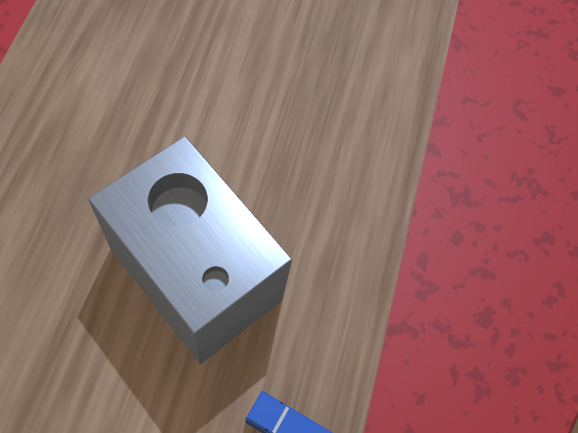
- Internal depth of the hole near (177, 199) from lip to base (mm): 15 mm
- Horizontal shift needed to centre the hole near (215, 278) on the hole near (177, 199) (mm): 42 mm
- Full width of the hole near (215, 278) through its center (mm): 12 mm
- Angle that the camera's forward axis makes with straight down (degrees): 24 degrees
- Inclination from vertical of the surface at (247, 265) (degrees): 90 degrees
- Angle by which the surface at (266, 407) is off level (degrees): 0 degrees
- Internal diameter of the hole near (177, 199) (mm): 27 mm
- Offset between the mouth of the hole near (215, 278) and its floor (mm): 6 mm
